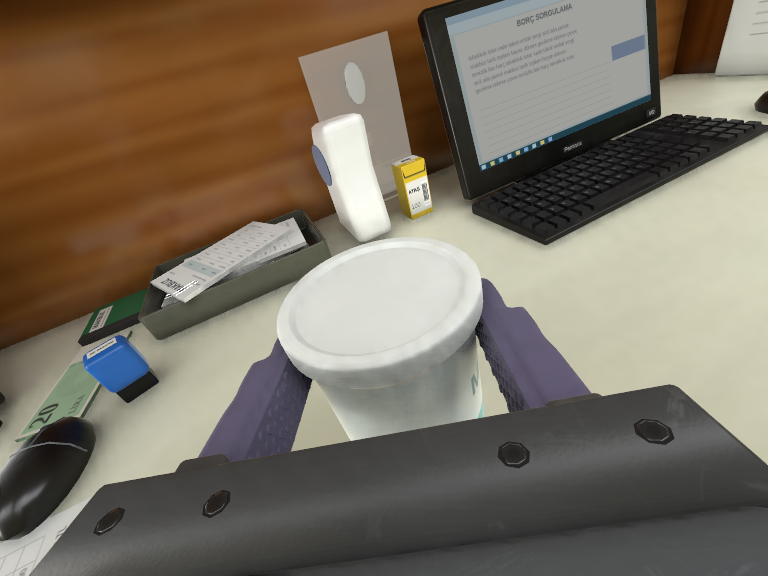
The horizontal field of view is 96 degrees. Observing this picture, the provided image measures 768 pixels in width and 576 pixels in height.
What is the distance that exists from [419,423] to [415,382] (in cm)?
2.2

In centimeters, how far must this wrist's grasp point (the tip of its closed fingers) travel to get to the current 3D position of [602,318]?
23.6

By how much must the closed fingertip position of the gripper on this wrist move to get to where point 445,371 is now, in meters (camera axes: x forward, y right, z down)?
(-0.039, 0.018, 0.014)

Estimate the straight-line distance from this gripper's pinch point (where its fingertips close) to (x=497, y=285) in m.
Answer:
0.246

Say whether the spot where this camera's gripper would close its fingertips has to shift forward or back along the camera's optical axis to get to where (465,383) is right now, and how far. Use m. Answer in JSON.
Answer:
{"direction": "back", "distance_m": 0.026}

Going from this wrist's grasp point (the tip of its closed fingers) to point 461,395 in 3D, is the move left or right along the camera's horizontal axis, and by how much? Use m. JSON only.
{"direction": "right", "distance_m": 0.026}

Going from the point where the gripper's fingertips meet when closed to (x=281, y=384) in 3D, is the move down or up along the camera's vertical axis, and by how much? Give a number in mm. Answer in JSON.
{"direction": "down", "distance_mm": 18}

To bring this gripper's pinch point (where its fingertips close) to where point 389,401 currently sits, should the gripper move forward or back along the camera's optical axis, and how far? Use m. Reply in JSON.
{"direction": "back", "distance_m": 0.039}

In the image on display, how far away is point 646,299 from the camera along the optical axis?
303mm

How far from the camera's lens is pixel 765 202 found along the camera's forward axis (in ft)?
1.207

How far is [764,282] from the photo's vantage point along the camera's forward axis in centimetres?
28.6

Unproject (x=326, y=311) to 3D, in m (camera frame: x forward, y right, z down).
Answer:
(0.127, -0.021, 0.009)

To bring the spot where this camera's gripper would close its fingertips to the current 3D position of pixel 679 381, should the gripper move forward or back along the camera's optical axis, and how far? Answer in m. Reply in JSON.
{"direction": "forward", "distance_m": 0.086}

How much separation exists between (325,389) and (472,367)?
0.179 ft

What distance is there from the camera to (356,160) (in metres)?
0.465

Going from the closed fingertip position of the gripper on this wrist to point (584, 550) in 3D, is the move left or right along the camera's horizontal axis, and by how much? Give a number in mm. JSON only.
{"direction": "right", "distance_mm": 21}

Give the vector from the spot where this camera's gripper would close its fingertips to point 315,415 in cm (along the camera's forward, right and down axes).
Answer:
(13.8, -6.0, 9.3)

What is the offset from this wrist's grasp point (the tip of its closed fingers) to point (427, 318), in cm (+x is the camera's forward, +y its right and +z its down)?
(-4.2, 1.2, -0.4)

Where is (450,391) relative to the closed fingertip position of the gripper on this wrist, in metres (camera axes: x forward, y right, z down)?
(-0.032, 0.021, 0.022)
